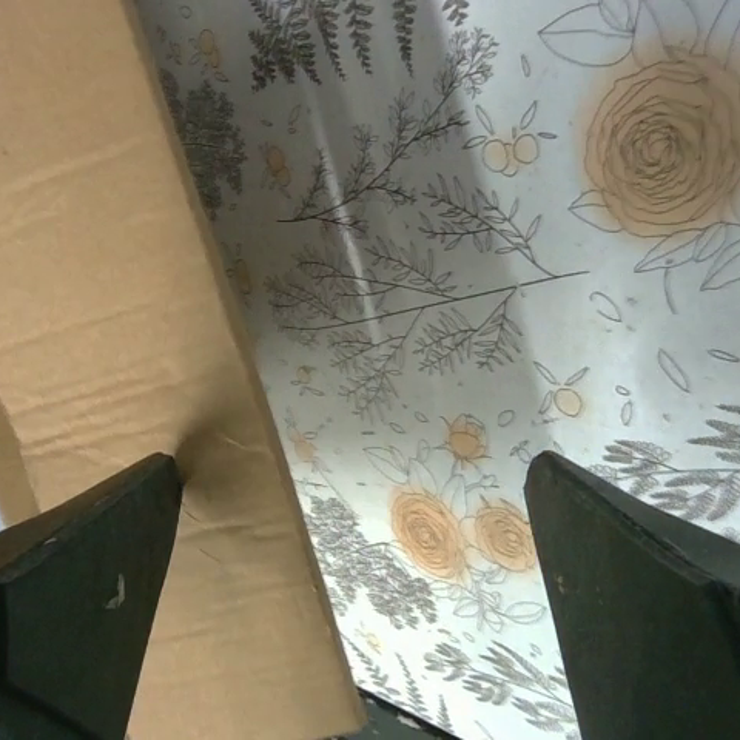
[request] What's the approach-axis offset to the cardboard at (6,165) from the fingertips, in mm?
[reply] 42 millimeters
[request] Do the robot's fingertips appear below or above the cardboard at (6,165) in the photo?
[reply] Below
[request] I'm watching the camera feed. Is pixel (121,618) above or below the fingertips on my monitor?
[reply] Below
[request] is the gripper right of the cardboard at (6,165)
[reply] Yes
